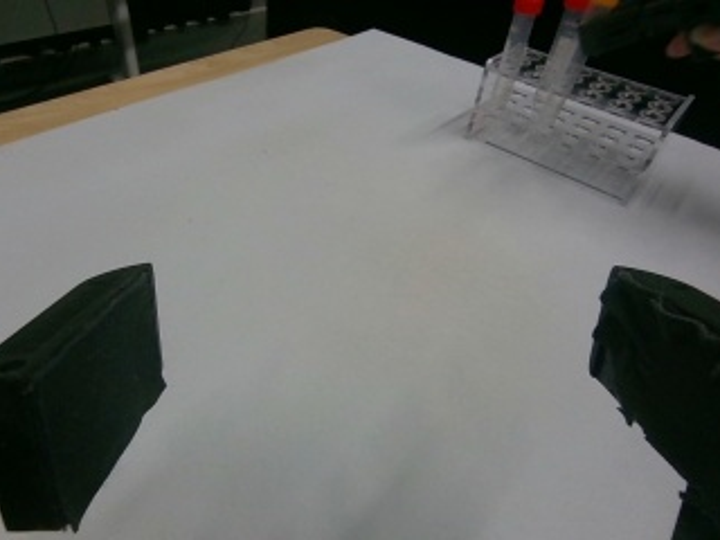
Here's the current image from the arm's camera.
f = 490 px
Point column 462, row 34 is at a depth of 119.3 cm.
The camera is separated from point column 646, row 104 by 41.7 cm.
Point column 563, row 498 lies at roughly 22.6 cm from the camera.
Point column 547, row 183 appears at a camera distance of 43.4 cm.
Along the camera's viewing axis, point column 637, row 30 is 35.9 cm out.
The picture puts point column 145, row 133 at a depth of 41.5 cm.
